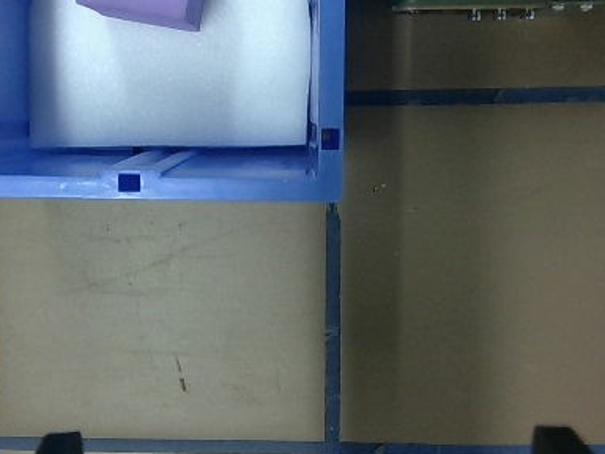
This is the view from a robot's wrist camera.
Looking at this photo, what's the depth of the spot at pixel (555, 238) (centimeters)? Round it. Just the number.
55

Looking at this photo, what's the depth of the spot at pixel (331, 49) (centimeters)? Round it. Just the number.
39

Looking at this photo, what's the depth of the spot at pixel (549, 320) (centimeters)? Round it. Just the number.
56

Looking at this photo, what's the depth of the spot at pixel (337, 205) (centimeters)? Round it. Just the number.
54

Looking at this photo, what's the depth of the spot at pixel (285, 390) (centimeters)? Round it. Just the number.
57

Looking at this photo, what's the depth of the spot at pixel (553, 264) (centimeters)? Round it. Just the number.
55

